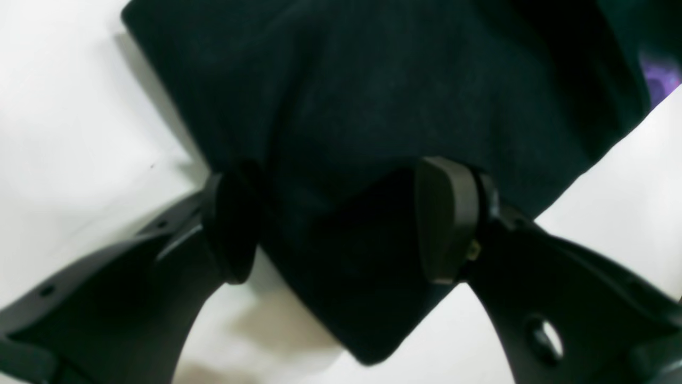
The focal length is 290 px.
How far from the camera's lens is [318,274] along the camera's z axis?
117 mm

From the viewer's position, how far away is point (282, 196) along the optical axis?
114mm

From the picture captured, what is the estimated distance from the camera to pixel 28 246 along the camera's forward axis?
11.2cm

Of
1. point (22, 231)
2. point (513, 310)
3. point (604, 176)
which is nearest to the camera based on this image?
point (513, 310)

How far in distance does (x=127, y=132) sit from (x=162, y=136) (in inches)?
0.54

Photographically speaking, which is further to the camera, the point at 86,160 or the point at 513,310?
the point at 86,160

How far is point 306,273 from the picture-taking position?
11.6cm

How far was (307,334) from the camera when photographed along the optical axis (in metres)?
0.14

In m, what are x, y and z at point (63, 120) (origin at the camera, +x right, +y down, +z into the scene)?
(-0.117, -0.031, 0.117)

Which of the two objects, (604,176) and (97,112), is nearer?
(97,112)

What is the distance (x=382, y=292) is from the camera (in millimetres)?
120

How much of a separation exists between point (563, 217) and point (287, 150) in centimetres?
16.1

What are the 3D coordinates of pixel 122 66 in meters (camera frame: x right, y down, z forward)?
(-0.096, -0.055, 0.123)

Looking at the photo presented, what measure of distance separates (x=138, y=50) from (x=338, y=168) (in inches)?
4.01

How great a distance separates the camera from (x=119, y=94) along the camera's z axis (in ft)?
0.40

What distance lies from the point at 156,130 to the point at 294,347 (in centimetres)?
11.5

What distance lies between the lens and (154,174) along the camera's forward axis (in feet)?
0.41

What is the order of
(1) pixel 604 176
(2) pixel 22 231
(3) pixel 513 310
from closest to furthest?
(3) pixel 513 310 < (2) pixel 22 231 < (1) pixel 604 176

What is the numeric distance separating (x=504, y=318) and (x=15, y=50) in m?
0.20

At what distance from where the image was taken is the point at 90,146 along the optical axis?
11.9 cm

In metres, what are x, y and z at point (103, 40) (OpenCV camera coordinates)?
(-0.104, -0.066, 0.121)

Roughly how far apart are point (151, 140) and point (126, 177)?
0.75 inches

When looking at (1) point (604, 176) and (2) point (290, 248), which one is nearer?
(2) point (290, 248)
